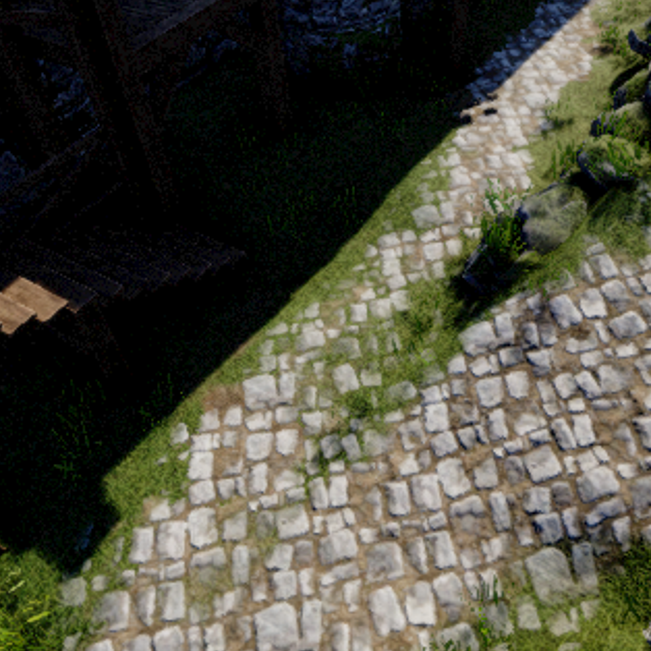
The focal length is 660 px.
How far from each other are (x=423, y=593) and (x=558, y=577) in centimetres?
137

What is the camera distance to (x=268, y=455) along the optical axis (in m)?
7.95

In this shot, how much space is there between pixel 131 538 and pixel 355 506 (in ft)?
7.92

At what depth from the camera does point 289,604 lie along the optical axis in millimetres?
6945

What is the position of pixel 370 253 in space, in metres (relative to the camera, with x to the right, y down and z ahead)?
(0.71, -1.13, 10.08)

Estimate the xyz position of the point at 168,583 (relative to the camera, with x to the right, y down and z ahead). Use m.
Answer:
(-1.57, 2.60, 7.14)

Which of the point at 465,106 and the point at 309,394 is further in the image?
the point at 465,106

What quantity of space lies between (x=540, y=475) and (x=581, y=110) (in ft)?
25.1

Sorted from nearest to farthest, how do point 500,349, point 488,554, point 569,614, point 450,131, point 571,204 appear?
point 569,614 → point 488,554 → point 500,349 → point 571,204 → point 450,131

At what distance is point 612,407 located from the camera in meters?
7.33

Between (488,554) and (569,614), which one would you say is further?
(488,554)

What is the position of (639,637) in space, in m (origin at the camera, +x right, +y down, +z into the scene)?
(2.75, 2.69, 5.86)

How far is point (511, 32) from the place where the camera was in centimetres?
1405

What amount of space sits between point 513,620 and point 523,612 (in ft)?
0.44

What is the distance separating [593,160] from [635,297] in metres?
2.41

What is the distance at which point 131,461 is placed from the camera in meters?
8.04

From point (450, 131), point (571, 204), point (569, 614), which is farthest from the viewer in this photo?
point (450, 131)

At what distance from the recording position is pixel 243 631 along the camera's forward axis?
22.5 feet

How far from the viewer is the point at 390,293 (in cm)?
942

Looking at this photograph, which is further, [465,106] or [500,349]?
[465,106]

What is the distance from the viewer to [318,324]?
30.0ft

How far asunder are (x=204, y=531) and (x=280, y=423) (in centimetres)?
148

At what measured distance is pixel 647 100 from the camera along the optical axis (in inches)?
381
